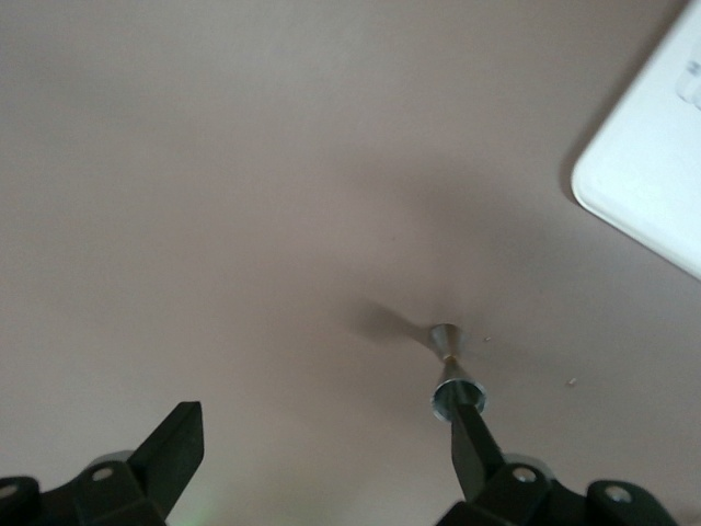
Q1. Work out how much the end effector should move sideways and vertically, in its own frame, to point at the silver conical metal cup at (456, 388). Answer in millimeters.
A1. 100 mm right, 62 mm down

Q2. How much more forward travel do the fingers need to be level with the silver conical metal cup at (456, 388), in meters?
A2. 0.203 m

